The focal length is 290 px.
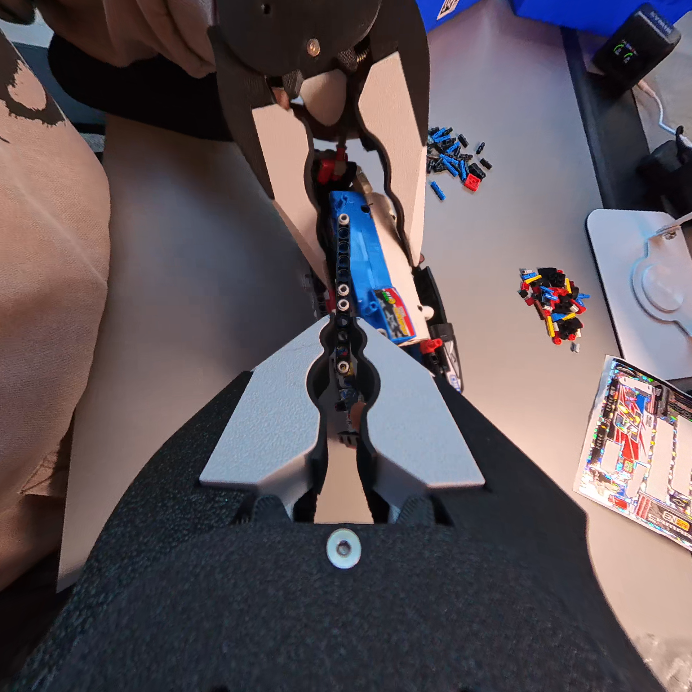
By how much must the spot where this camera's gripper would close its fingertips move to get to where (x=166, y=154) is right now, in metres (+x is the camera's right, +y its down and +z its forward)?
(-0.170, -0.166, 0.121)

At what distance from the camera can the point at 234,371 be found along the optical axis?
0.250 meters

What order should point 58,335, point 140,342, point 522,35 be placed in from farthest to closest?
point 522,35
point 140,342
point 58,335

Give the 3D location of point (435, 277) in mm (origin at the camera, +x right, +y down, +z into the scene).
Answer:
(96, -73, 311)

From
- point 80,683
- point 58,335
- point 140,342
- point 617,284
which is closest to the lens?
point 80,683

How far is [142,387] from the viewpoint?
9.17 inches

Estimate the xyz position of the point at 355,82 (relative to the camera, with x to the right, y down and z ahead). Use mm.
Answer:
(5, -138, 153)

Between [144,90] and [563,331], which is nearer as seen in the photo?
[144,90]

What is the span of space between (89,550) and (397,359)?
0.265 m

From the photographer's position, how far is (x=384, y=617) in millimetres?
42

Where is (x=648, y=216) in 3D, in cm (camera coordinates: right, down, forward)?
(41.1, -17.6, 39.5)

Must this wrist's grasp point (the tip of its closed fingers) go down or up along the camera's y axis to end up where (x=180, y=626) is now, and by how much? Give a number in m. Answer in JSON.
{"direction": "down", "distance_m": 0.054}

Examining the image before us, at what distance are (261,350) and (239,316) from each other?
0.037 meters

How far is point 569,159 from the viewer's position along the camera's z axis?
15.35 inches

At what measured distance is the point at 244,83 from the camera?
13.9 cm

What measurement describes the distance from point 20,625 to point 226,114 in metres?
0.330

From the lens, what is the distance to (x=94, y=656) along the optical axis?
3.9 centimetres

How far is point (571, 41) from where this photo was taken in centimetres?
44.2

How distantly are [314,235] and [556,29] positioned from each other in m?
0.597

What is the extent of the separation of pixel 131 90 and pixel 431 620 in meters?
0.404

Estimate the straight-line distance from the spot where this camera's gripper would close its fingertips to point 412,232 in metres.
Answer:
0.068

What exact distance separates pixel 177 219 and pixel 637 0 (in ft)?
2.307

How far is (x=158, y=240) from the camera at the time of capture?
0.258 meters

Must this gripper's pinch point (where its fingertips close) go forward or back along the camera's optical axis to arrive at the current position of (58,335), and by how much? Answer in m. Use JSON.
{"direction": "forward", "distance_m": 0.044}

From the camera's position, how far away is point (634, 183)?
0.409 meters

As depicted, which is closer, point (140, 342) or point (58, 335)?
point (58, 335)

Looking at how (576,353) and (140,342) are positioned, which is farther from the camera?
(576,353)
